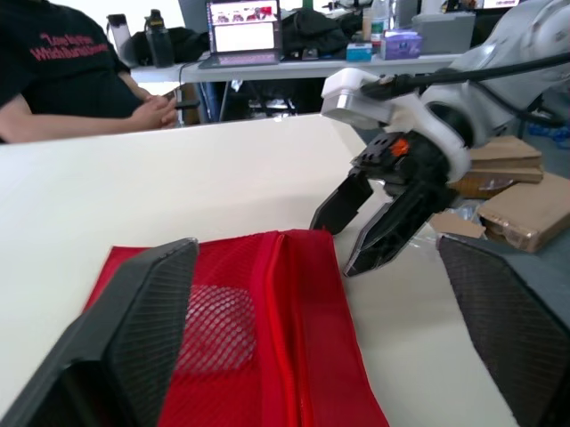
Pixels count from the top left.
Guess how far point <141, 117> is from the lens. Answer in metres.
0.849
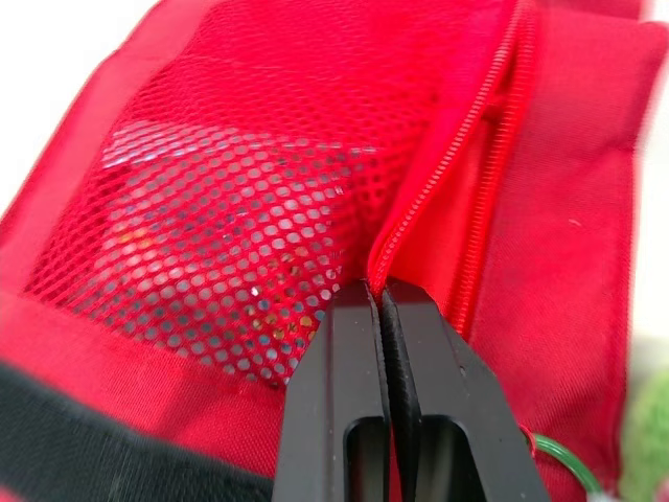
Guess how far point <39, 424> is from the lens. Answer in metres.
0.098
